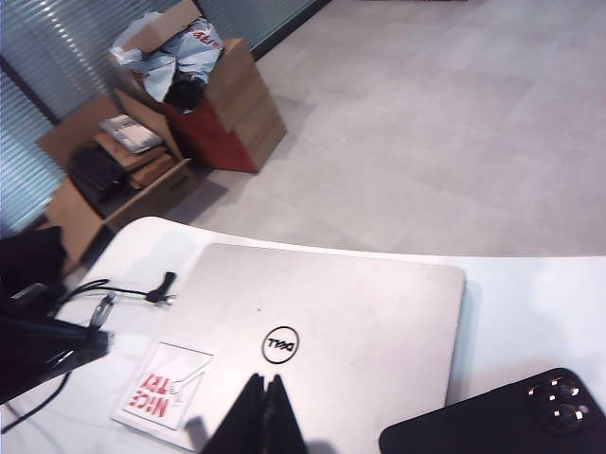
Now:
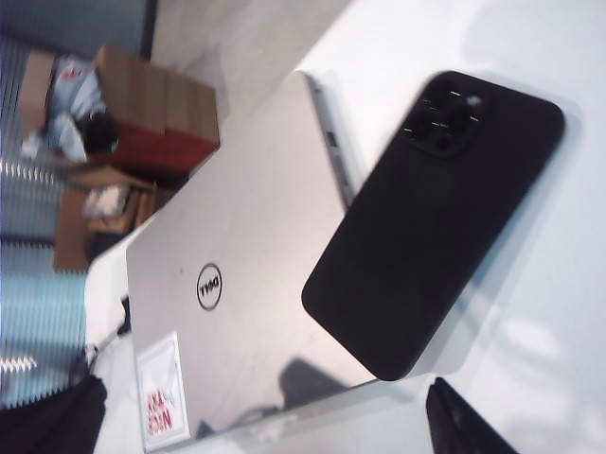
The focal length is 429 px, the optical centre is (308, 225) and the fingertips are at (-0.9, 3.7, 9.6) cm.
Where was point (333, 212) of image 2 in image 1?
[435, 392]
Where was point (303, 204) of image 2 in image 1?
[411, 364]
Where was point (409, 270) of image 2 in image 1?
out of view
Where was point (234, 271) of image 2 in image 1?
[312, 353]
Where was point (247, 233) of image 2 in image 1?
[344, 337]
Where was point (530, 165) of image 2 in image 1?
out of view
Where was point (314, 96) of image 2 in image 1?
[462, 297]
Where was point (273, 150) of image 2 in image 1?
[403, 302]
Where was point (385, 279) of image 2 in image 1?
out of view
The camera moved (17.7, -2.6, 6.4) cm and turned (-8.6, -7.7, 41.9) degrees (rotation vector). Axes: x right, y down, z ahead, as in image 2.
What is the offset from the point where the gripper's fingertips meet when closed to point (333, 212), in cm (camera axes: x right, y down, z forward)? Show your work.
Same point in image 1: (435, 392)
Lens distortion: small
With the camera's turn undone = (435, 392) rotated by (8.6, 7.7, -41.9) degrees = (553, 185)
Disparity in x = 553 - 333 = 220 px
Pixels from centre = 553 - 308 = 245 px
Depth = (focal length * move right - pixels from centre * move ahead) / disparity = (429 * 17.7 - 245 * 6.4) / 220 = (7593.3 - 1568) / 220 = 6025.3 / 220 = 27.4 cm
Right of the camera = (x - centre x) * depth / focal length = (333 - 308) * 27.4 / 429 = 1.6 cm
Down from the camera = (y - centre y) * depth / focal length = (212 - 225) * 27.4 / 429 = -0.8 cm
From the fingertips = (right, down, depth) - fingertips = (1.6, -0.8, 27.4) - (-0.9, 3.7, 9.6) = (2.5, -4.5, 17.8) cm
Would the fingertips close on that exact spot? no
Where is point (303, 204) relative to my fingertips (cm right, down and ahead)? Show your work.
Same point in image 1: (411, 364)
Lens distortion: small
With the camera's turn undone = (411, 364) rotated by (8.6, 7.7, -41.9) degrees = (514, 180)
Disparity in x = 514 - 303 = 211 px
Pixels from centre = 514 - 308 = 206 px
Depth = (focal length * move right - pixels from centre * move ahead) / disparity = (429 * 17.7 - 206 * 6.4) / 211 = (7593.3 - 1318.4) / 211 = 6274.9 / 211 = 29.7 cm
Right of the camera = (x - centre x) * depth / focal length = (303 - 308) * 29.7 / 429 = -0.3 cm
Down from the camera = (y - centre y) * depth / focal length = (204 - 225) * 29.7 / 429 = -1.5 cm
From the fingertips = (right, down, depth) - fingertips = (-0.3, -1.5, 29.7) - (-0.9, 3.7, 9.6) = (0.6, -5.2, 20.1) cm
Would the fingertips close on that exact spot? no
